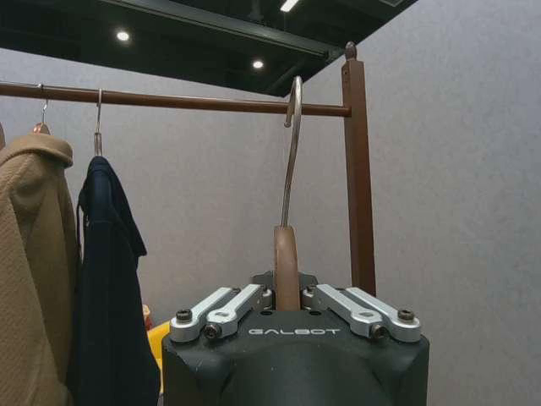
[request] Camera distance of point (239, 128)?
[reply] 1.361 meters
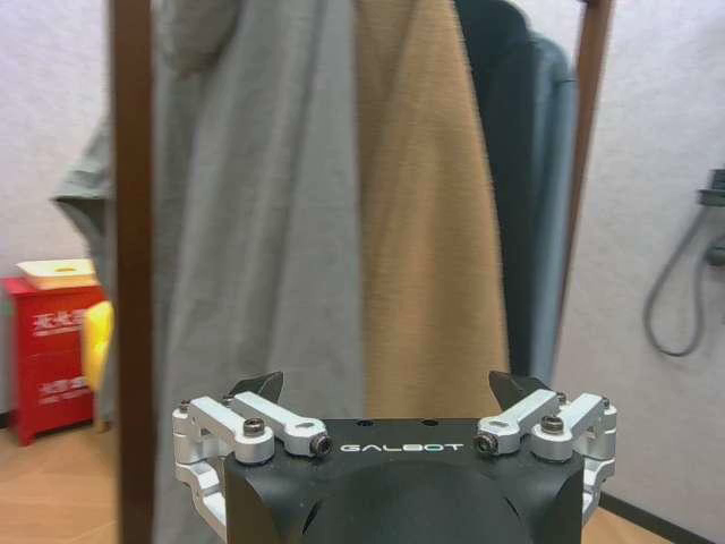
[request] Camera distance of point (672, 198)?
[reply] 1.198 meters
